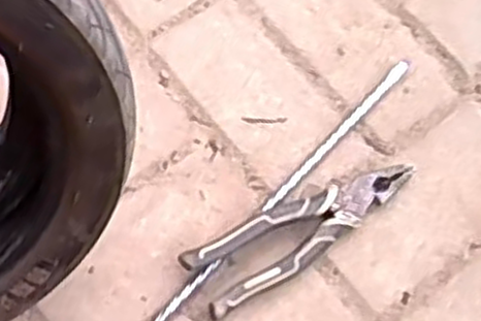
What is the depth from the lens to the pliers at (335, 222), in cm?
63.7
